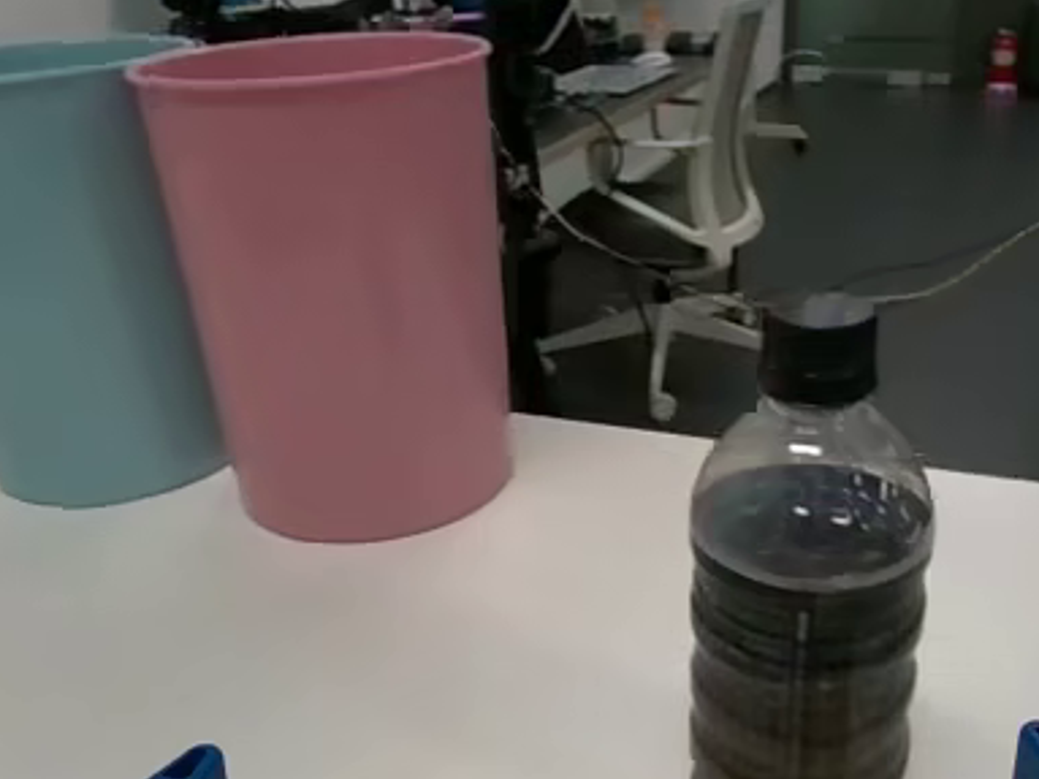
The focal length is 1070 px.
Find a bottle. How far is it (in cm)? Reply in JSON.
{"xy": [809, 647], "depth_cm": 28.5}
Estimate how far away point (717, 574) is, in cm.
29.0
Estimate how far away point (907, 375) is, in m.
2.74
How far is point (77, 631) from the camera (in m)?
0.47
